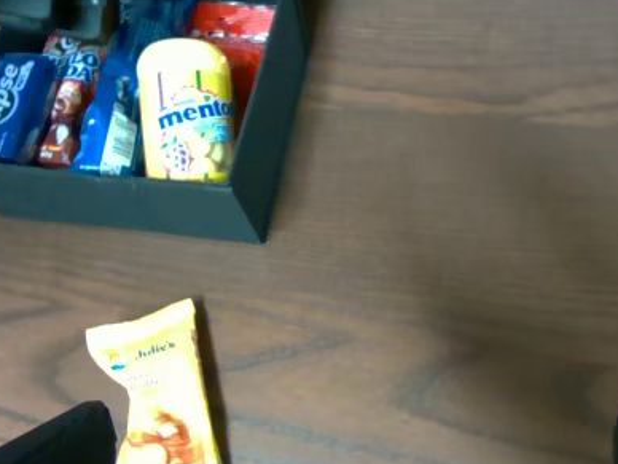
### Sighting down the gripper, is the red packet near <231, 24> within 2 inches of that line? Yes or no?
no

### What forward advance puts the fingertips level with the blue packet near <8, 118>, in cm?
approximately 25.8 centimeters

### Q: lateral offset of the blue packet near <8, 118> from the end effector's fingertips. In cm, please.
22.4 centimeters left

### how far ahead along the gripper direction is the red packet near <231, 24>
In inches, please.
approximately 13.6 inches

